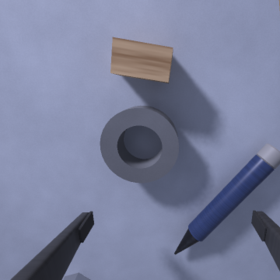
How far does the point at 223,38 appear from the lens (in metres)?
0.123

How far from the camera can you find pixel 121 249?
186mm

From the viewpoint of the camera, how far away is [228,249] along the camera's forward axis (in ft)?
0.551

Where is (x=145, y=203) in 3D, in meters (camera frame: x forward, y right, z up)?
(0.168, 0.007, -0.058)

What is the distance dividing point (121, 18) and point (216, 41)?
0.068 m

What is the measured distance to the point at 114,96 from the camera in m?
0.147

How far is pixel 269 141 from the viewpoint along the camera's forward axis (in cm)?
13.5

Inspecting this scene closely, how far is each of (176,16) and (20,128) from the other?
0.145m

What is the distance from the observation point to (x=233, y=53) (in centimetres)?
12.4

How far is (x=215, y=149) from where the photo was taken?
0.473 feet

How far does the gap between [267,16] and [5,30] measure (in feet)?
0.595

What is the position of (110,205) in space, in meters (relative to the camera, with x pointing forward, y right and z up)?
(0.174, -0.024, -0.059)

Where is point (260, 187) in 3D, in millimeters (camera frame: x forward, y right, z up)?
(146, 106, -43)

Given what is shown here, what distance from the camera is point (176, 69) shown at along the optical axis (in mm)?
134

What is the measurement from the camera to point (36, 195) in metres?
0.182
